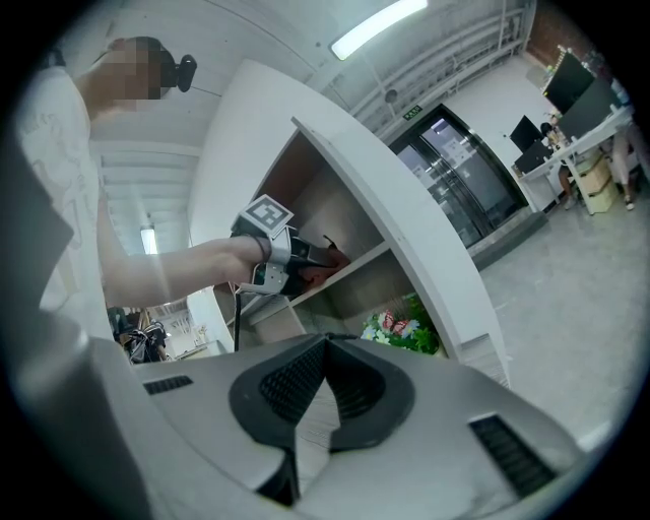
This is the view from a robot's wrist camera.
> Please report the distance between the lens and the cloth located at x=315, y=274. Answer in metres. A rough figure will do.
0.27 metres
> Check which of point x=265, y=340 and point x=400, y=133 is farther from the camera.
Point x=400, y=133
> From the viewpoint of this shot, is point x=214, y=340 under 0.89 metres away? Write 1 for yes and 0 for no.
0
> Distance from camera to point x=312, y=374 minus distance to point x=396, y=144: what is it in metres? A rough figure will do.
-2.21 metres
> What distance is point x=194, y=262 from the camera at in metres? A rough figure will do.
0.16 metres
